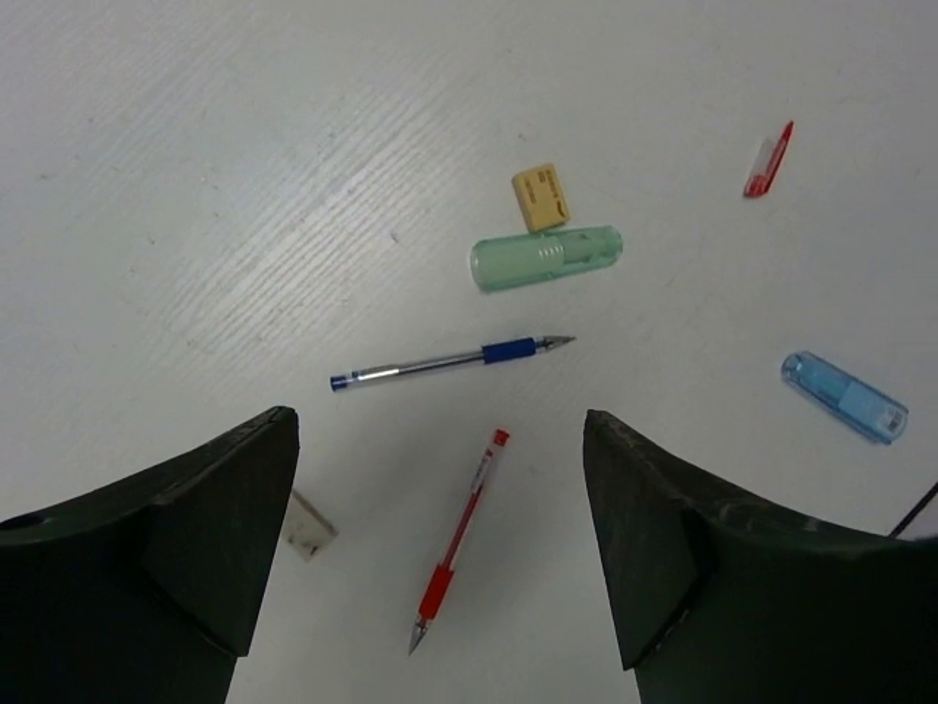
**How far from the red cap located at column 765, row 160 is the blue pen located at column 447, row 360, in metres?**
0.223 m

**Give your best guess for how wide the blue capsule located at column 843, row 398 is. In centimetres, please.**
2.5 cm

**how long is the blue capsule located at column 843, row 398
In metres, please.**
0.086 m

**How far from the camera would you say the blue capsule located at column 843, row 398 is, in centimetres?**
34.2 cm

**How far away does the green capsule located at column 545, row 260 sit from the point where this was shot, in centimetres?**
31.3 cm

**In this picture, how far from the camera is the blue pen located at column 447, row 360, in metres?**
0.319 m

